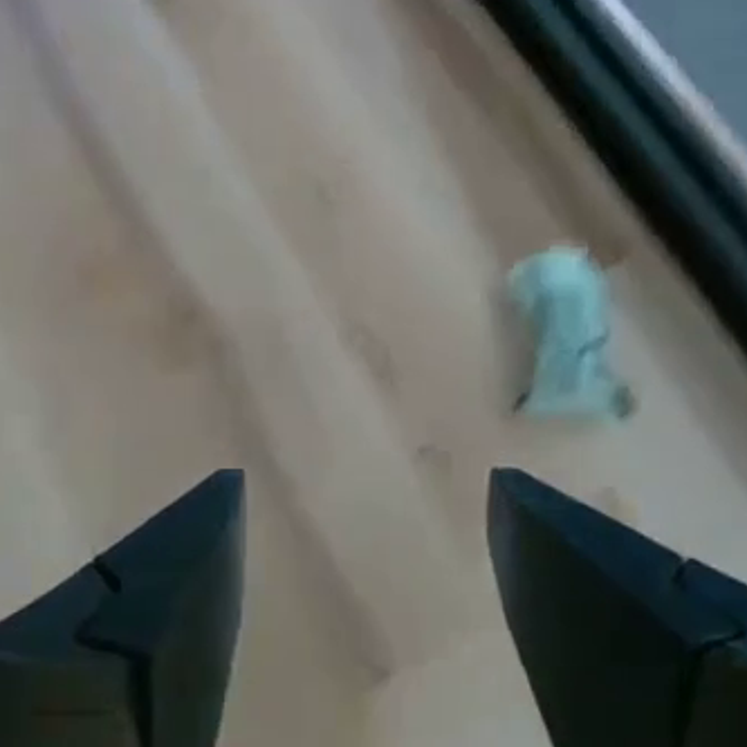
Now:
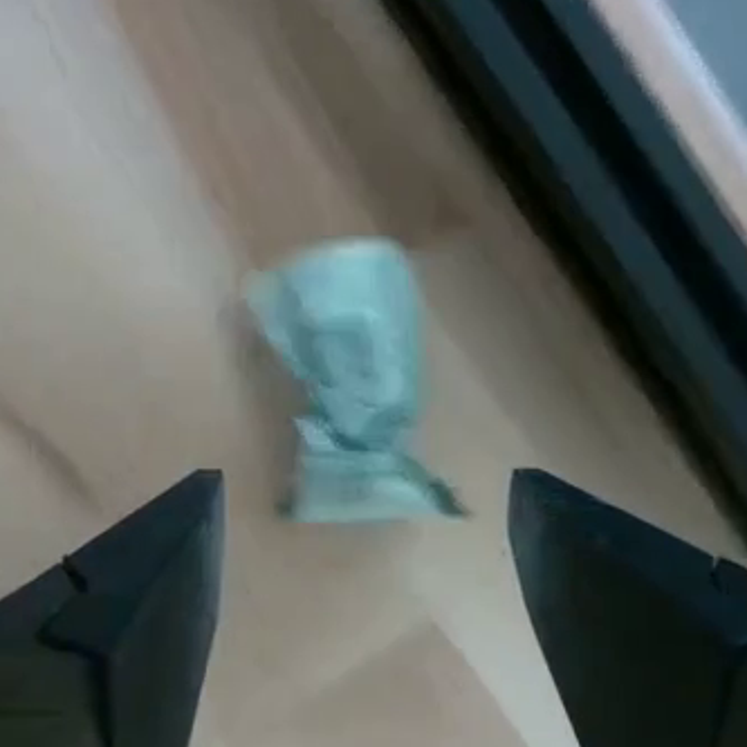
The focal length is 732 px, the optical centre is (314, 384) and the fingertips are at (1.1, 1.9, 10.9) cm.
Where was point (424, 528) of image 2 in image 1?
[605, 421]
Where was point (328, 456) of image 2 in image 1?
[555, 364]
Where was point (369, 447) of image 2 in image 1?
[579, 359]
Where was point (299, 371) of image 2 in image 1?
[537, 322]
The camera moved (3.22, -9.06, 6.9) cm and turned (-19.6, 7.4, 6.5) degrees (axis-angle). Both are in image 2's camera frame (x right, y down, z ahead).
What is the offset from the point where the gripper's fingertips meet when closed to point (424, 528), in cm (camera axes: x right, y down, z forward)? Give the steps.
Match in image 1: (605, 421)
Lens distortion: small
With the camera's turn undone = (605, 421) rotated by (19.6, -7.4, -6.5) degrees = (499, 139)
Disparity in y = 139 - 528 = -389 px
Pixels from centre = 139 - 384 = -245 px
Depth = (focal length * move down - pixels from centre * move ahead) / disparity = (732 * (-9.06) - (-245) * 6.9) / (-389) = (-6631.92 - (-1690.5)) / (-389) = -4941.42 / (-389) = 12.7 cm
Right of the camera = (x - centre x) * depth / focal length = (424 - 314) * 12.7 / 732 = 1.9 cm
Down from the camera = (y - centre y) * depth / focal length = (528 - 384) * 12.7 / 732 = 2.5 cm
Offset = (right, down, depth) - fingertips = (1.9, 2.5, 12.7) - (1.1, 1.9, 10.9) = (0.8, 0.6, 1.8) cm
Would closing now pinch that exact spot? maybe
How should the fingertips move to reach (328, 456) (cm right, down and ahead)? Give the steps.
Match in image 1: (555, 364)
Lens distortion: small
With the camera's turn undone = (555, 364) rotated by (19.6, -7.4, -6.5) degrees = (449, 82)
Disparity in y = 82 - 456 = -374 px
Pixels from centre = 82 - 384 = -302 px
Depth = (focal length * move down - pixels from centre * move ahead) / disparity = (732 * (-9.06) - (-302) * 6.9) / (-374) = (-6631.92 - (-2083.8)) / (-374) = -4548.12 / (-374) = 12.2 cm
Right of the camera = (x - centre x) * depth / focal length = (328 - 314) * 12.2 / 732 = 0.2 cm
Down from the camera = (y - centre y) * depth / focal length = (456 - 384) * 12.2 / 732 = 1.2 cm
Offset = (right, down, depth) - fingertips = (0.2, 1.2, 12.2) - (1.1, 1.9, 10.9) = (-0.9, -0.7, 1.3) cm
Would closing now pinch that exact spot? maybe
